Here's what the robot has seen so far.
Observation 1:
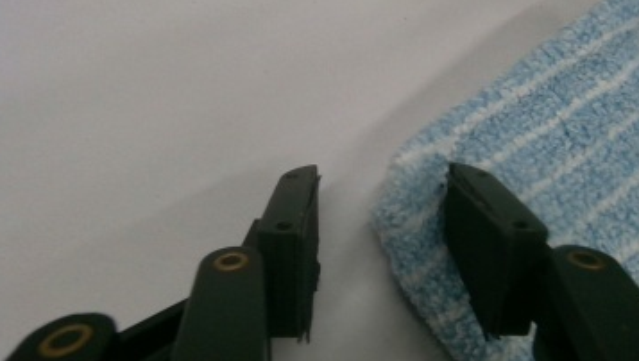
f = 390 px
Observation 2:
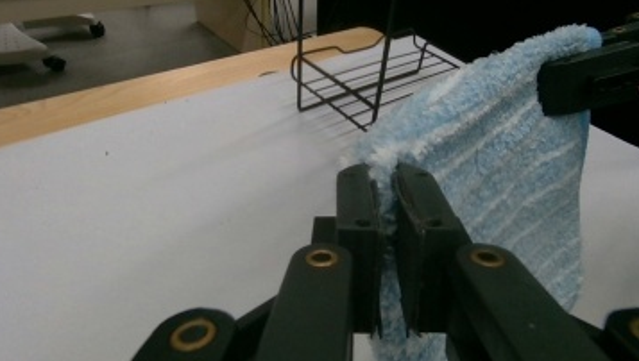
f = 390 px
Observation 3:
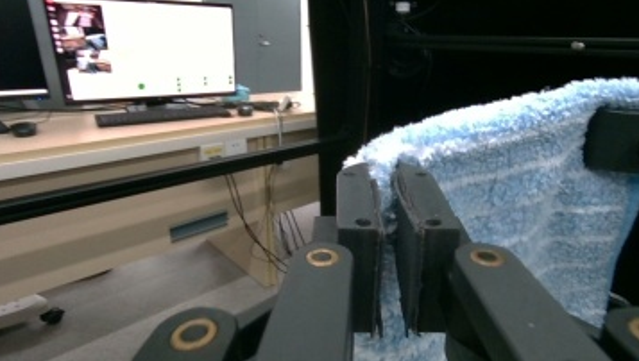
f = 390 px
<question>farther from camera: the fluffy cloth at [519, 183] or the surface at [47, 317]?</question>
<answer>the surface at [47, 317]</answer>
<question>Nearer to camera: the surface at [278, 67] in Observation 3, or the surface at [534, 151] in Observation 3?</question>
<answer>the surface at [534, 151] in Observation 3</answer>
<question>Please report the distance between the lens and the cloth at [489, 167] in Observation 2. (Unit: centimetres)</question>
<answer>14.6cm</answer>
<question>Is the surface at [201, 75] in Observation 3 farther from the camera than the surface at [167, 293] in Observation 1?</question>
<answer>yep</answer>
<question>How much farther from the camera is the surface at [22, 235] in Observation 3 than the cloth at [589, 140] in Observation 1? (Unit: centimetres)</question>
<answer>98.9cm</answer>
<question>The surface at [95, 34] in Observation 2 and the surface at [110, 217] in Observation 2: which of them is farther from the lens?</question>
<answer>the surface at [95, 34] in Observation 2</answer>
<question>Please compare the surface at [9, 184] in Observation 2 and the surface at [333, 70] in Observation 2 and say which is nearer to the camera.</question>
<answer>the surface at [9, 184] in Observation 2</answer>
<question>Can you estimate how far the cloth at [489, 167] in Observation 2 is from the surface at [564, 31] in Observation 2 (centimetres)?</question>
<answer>7.1cm</answer>
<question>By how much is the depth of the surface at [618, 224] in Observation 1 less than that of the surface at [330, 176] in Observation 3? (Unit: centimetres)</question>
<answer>123.1cm</answer>
